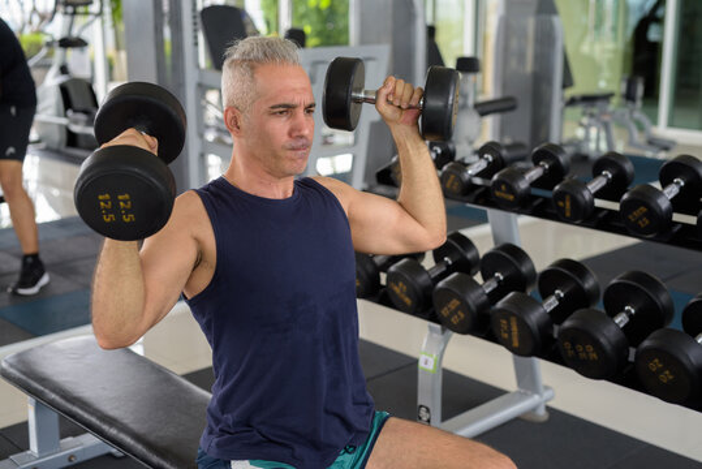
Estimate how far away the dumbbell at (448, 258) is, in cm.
233.2
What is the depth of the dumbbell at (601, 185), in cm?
225.7
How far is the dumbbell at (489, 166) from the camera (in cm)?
249.8
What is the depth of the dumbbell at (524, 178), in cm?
237.2
